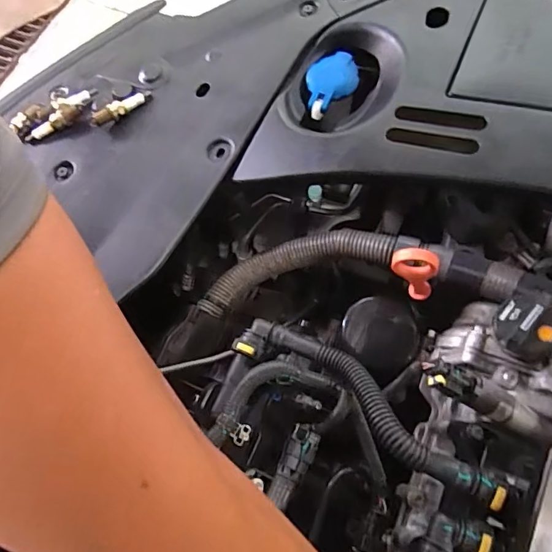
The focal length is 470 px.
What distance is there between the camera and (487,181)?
37.8cm

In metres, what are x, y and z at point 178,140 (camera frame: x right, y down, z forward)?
(-0.105, -0.146, 0.503)

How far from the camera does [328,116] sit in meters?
0.487

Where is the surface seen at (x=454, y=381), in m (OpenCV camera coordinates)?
(0.134, 0.079, 0.351)

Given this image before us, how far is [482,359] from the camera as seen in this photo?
38.0cm

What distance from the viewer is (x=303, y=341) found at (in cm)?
39.9

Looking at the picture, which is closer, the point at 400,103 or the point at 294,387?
the point at 294,387

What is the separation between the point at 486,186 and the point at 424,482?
0.251m

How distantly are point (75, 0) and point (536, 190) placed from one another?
210.4 centimetres

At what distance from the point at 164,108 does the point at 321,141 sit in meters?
0.193

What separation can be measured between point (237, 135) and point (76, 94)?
7.84 inches

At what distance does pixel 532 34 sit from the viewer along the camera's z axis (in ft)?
1.368

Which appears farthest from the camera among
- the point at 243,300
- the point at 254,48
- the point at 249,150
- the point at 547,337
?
the point at 243,300

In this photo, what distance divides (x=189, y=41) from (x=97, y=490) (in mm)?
540

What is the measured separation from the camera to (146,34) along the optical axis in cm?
57.3

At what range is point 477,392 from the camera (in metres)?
0.351

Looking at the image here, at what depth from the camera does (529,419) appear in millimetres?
372

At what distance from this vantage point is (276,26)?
53.4 cm

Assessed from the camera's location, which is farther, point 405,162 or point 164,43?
point 164,43

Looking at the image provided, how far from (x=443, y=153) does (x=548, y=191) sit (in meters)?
0.087

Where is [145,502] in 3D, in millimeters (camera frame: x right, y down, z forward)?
(-40, 70, 144)

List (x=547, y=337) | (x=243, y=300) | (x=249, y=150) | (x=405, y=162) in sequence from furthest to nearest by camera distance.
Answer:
(x=243, y=300), (x=249, y=150), (x=405, y=162), (x=547, y=337)
